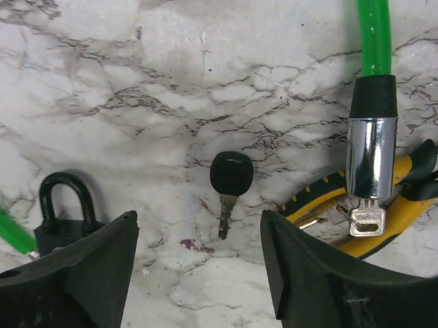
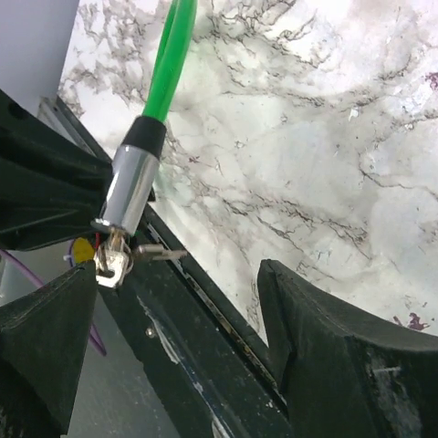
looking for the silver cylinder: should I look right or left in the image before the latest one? right
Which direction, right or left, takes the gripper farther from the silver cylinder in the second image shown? right
